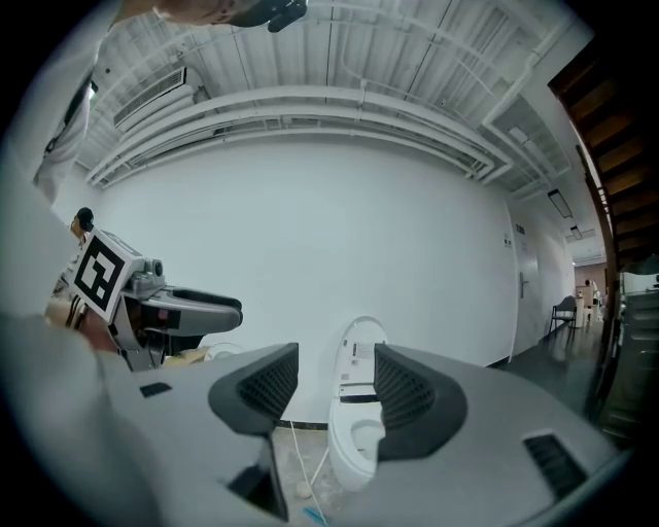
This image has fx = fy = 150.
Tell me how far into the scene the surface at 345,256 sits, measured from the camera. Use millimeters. 1110 millimeters
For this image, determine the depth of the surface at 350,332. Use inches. 38.2 inches
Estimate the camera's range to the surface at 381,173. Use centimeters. 123.6 centimeters
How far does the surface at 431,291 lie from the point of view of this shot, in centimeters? 110.9 centimeters
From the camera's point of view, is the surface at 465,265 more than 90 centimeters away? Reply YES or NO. YES
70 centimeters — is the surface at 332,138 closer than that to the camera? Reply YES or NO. NO
